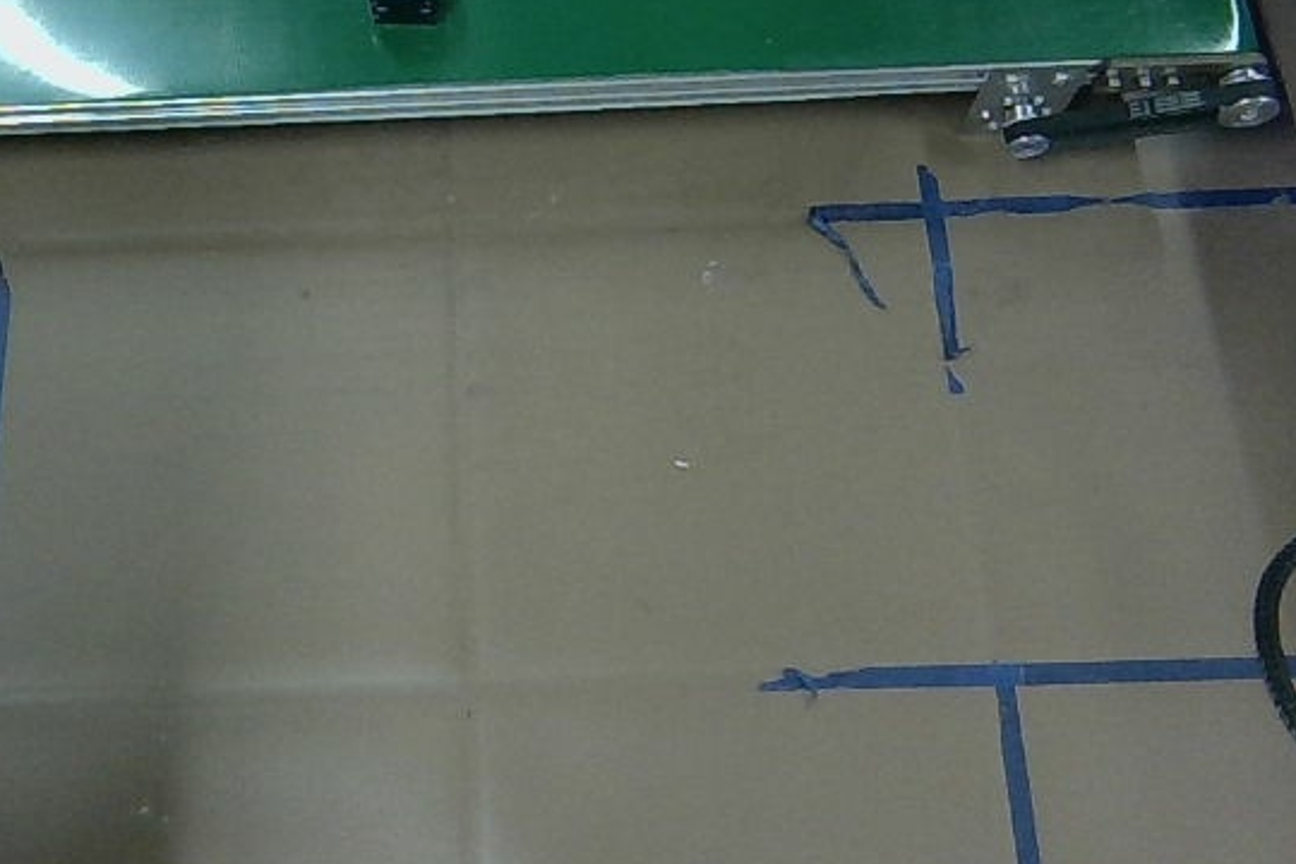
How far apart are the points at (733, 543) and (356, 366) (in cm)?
20.8
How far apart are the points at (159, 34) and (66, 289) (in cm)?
14.3
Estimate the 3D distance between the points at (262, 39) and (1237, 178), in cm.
51.0
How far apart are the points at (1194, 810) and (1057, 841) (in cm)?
6.3
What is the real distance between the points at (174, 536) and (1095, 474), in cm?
45.0
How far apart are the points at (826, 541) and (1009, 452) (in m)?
0.10
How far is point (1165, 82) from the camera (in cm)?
83.7
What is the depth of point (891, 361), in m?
0.84
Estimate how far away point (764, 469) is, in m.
0.83
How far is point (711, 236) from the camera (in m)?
0.88
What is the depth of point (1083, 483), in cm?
81.1
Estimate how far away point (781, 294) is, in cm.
86.2
